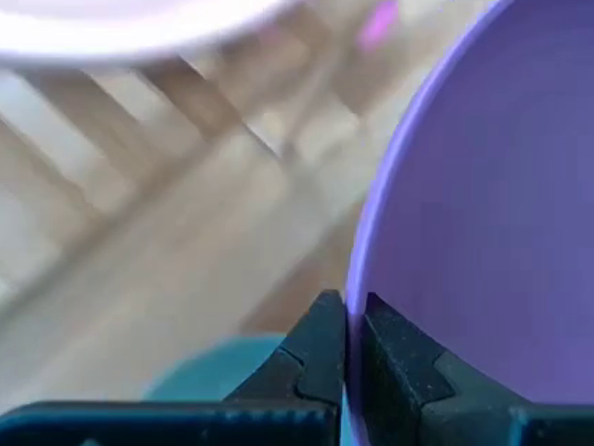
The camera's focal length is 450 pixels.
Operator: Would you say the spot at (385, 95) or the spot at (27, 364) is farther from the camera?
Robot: The spot at (385, 95)
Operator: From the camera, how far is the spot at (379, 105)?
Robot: 38.9 centimeters
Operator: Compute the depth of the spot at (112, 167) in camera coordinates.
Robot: 13.6 centimeters
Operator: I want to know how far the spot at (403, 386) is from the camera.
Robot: 6.5 centimeters
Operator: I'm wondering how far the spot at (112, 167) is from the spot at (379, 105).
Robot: 29.5 centimeters
